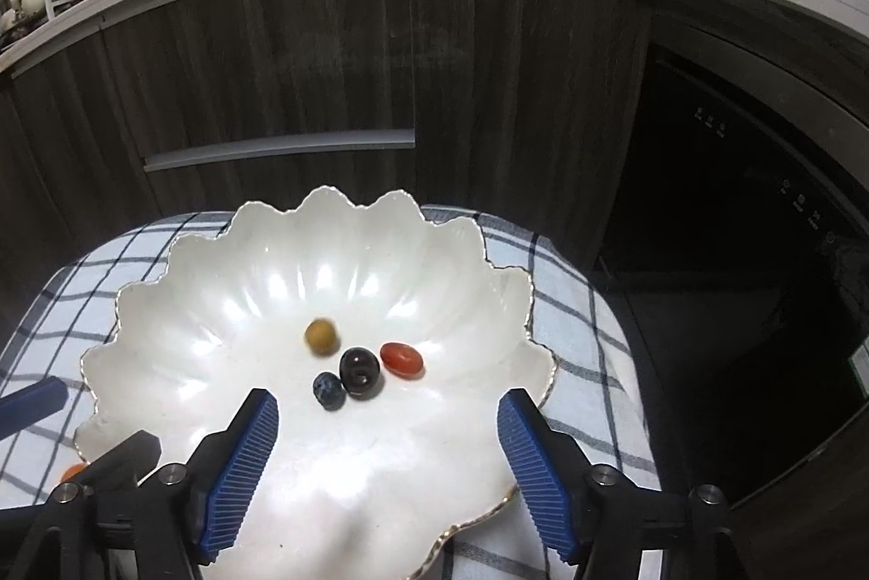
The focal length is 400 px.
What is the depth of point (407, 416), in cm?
23.5
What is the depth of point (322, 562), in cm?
15.4
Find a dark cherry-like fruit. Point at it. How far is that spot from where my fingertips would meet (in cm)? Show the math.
Where the fingertips would meet: at (392, 397), depth ≈ 12.9 cm
Dark cherry-like fruit: at (358, 367), depth ≈ 23.6 cm
Forward = object depth − fingertip depth = 23.6 − 12.9 = 10.7 cm
Right of the fingertips ≈ -1.9 cm
Down from the fingertips ≈ 1.1 cm
Straight-line distance = √(forward² + right² + down²) = √(10.7² + (-1.9)² + 1.1²) = 10.9 cm
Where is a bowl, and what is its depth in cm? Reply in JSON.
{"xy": [358, 498], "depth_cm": 19.9}
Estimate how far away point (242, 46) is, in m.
0.56
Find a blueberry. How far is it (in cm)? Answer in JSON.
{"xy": [329, 390], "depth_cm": 23.6}
